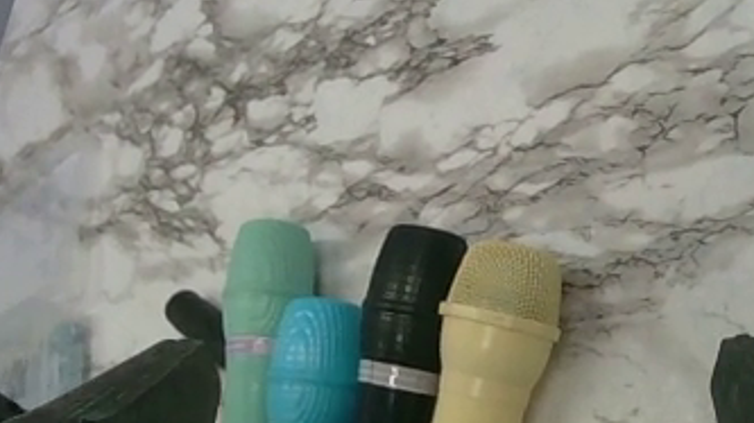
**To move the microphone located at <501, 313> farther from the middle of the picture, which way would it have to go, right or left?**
Right

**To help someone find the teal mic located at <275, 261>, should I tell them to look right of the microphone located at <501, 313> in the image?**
No

